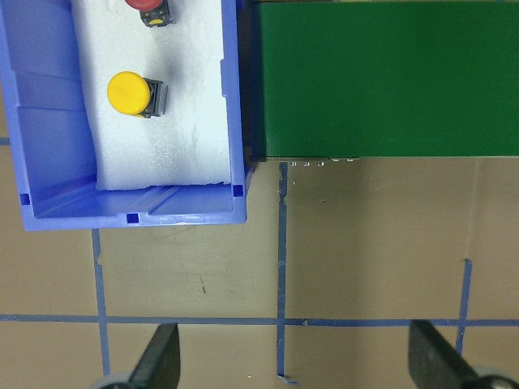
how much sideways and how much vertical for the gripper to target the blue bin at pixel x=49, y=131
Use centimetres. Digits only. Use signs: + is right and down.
-21.9, -9.6
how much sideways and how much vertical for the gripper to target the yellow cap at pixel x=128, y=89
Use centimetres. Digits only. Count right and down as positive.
-13.5, -13.3
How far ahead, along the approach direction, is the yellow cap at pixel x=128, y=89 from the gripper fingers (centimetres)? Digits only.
19.6
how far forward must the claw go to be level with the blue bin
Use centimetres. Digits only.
21.4
